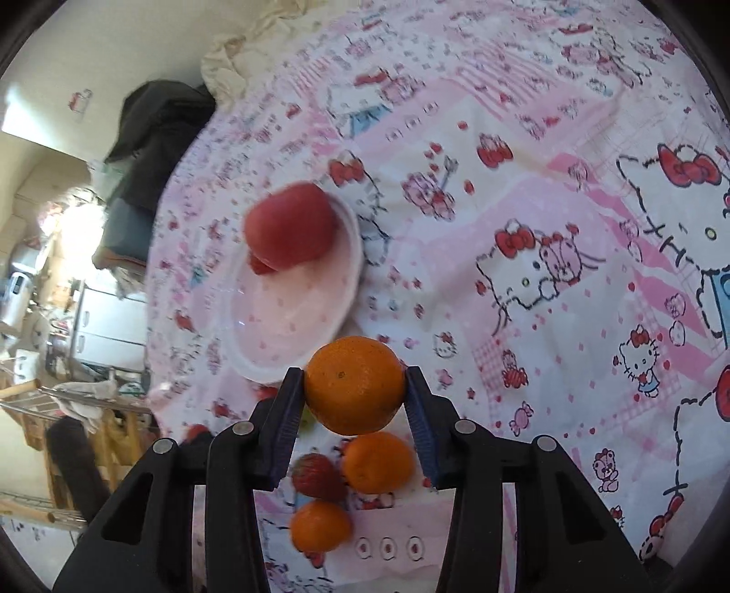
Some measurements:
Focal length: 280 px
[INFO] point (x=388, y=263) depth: 21 centimeters.
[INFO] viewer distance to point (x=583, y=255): 11 centimeters.
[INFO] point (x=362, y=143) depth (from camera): 24 centimeters.
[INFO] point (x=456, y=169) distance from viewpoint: 19 centimeters.
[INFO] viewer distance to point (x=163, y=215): 48 centimeters.
